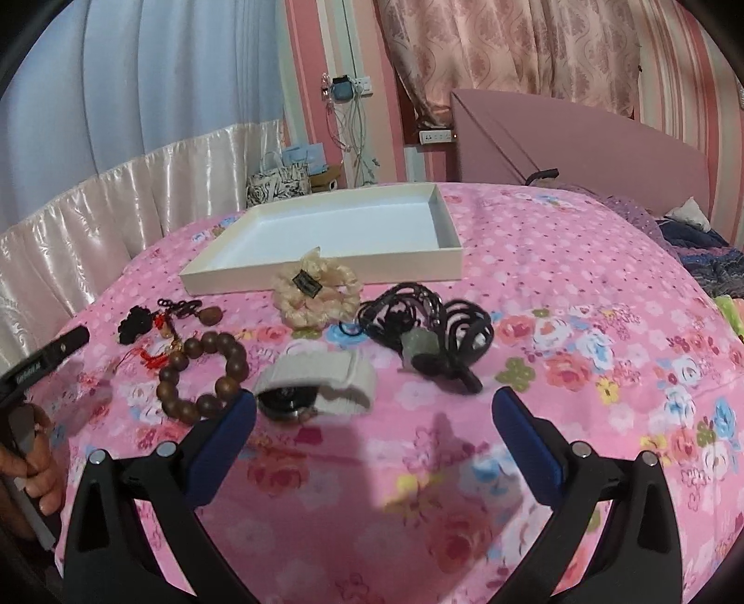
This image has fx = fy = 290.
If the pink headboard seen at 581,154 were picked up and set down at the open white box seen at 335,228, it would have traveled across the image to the left.
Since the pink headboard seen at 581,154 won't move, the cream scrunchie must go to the right in the image to meet it.
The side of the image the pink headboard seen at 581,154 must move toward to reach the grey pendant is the left.
